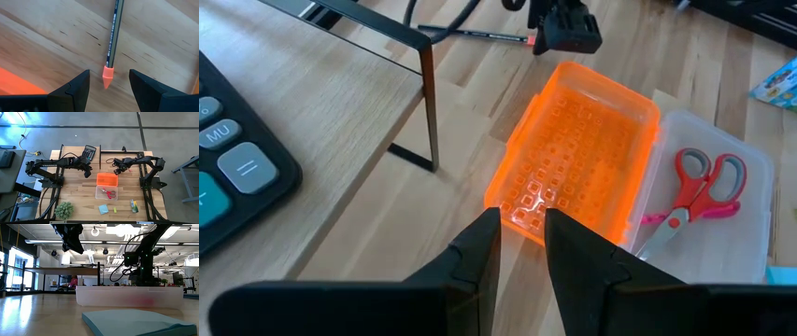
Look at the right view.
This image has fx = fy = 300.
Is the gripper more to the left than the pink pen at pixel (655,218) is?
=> Yes
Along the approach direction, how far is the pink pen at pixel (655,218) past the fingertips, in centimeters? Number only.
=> 19.0
